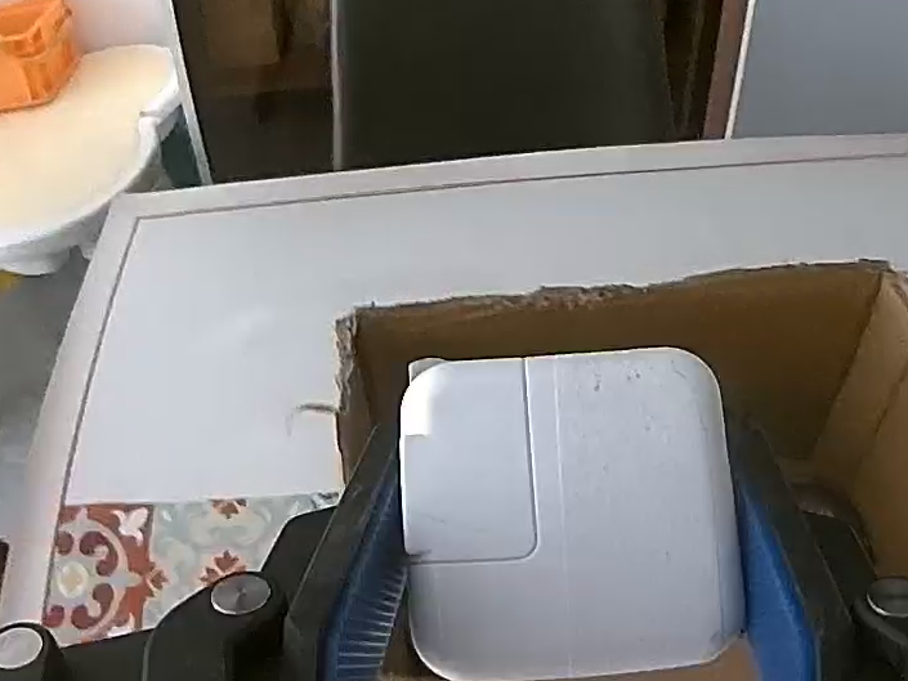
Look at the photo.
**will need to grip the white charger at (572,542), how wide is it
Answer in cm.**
4.2 cm

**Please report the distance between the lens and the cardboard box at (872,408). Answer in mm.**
349 mm

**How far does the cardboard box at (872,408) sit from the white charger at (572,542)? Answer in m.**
0.297 m

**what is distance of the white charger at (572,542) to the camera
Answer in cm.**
9.2 cm

